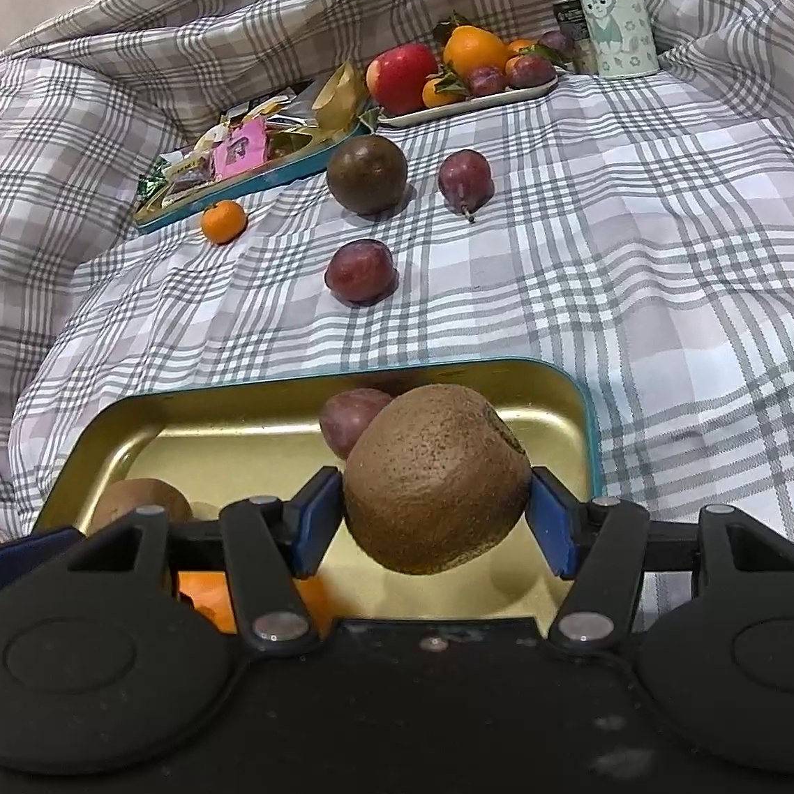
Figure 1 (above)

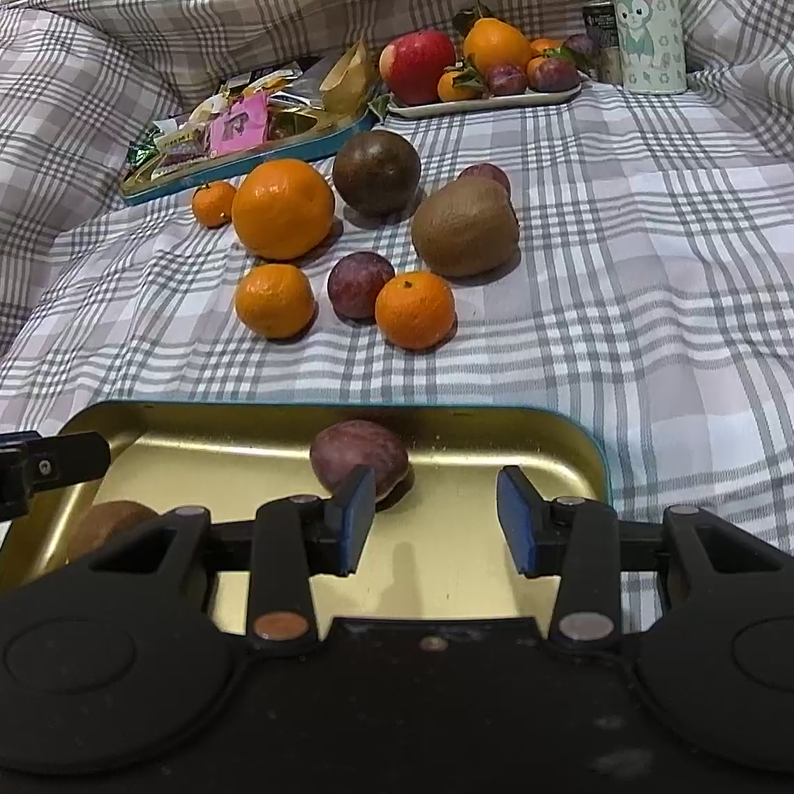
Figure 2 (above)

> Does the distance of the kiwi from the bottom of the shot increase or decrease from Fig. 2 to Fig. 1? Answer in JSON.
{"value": "decrease"}
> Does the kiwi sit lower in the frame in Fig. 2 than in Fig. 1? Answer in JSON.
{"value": "no"}
